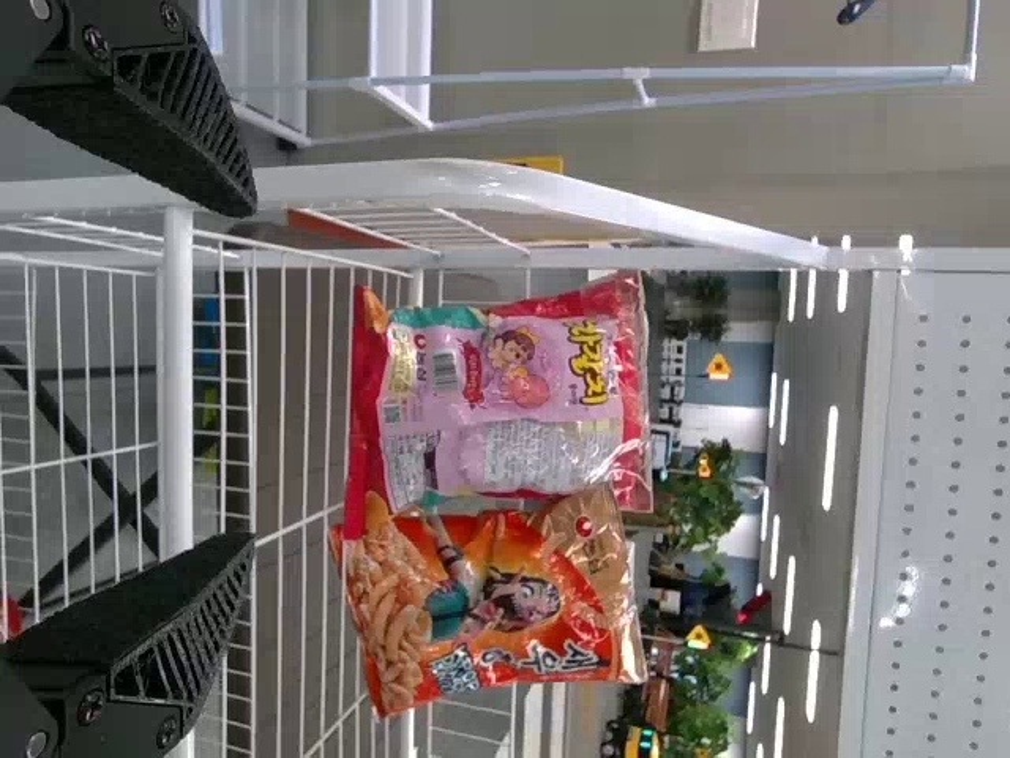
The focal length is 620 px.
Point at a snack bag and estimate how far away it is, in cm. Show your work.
Position in the image: (493, 599)
Edges: (352, 607), (631, 571)
Span in the image = sqrt((631 - 352)^2 + (607 - 571)^2) = 281 px
Actual span: about 20.2 cm
Depth = focal length * actual span / span in the image = 620 * 20.2 / 281 = 44.6 cm
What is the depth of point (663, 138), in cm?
141.6
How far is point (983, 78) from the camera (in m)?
1.217
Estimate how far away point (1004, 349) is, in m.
0.396
